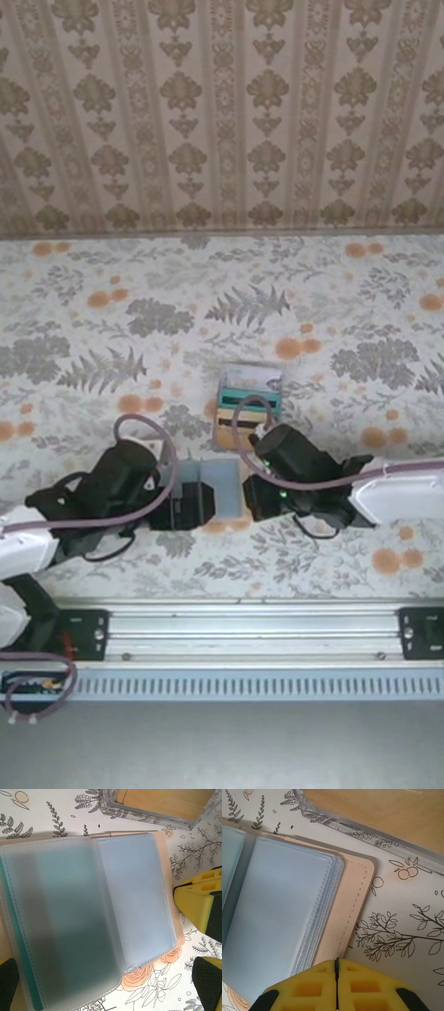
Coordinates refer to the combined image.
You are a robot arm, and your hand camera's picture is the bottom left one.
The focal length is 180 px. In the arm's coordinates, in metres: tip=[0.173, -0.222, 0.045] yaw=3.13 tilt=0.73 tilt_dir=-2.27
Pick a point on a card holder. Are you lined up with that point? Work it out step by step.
Card holder: at (162, 858)
Going straight down, the gripper lands at: (87, 957)
Error right in the picture: about 0.078 m
Error up in the picture: about 0.078 m
Picture right, in the arm's axes = (cos(yaw), sin(yaw)) = (cos(3.13), sin(3.13)) = (-1.000, 0.012)
Picture up, in the arm's axes = (-sin(yaw), cos(yaw)) = (-0.012, -1.000)
Move = error right * picture right + error up * picture up = 0.078 * (-1.000, 0.012) + 0.078 * (-0.012, -1.000) = (-0.079, -0.077) m
Target = tip + move = (0.173, -0.222) + (-0.079, -0.077) = (0.094, -0.299) m
Length of the move = sqrt((-0.079)^2 + (-0.077)^2) = 0.110 m
Lined up (within 0.02 m)? 0.110 >= 0.02, so no
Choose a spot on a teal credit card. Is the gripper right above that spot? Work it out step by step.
Teal credit card: at (28, 969)
Going straight down, the gripper lands at: (87, 957)
Error right in the picture: about -0.034 m
Error up in the picture: about -0.003 m
Picture right, in the arm's axes = (cos(yaw), sin(yaw)) = (cos(3.13), sin(3.13)) = (-1.000, 0.012)
Picture up, in the arm's axes = (-sin(yaw), cos(yaw)) = (-0.012, -1.000)
Move = error right * picture right + error up * picture up = -0.034 * (-1.000, 0.012) + (-0.003) * (-0.012, -1.000) = (0.034, 0.003) m
Target = tip + move = (0.173, -0.222) + (0.034, 0.003) = (0.207, -0.219) m
Length of the move = sqrt(0.034^2 + 0.003^2) = 0.034 m
Lined up (within 0.02 m)? 0.034 >= 0.02, so no
